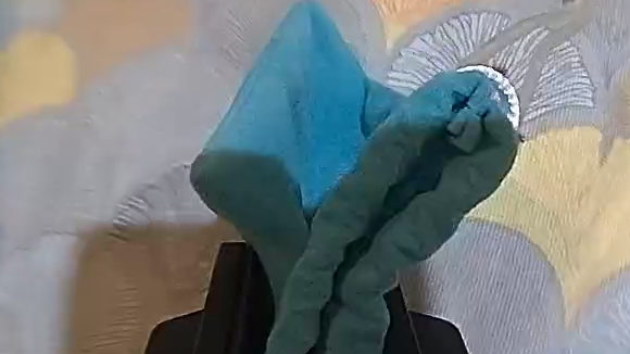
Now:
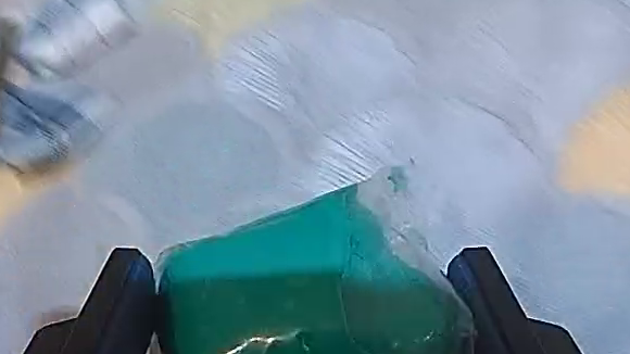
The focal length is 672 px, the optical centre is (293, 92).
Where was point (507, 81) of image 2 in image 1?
out of view
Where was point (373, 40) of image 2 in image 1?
out of view
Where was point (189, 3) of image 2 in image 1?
out of view
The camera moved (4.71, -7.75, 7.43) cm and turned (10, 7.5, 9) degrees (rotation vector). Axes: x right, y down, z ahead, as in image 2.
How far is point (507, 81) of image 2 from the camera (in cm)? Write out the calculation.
In image 1: out of view, so can't triangulate
Depth ≈ 17.2 cm
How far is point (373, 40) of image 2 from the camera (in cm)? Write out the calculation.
In image 1: out of view, so can't triangulate
Depth ≈ 19.5 cm
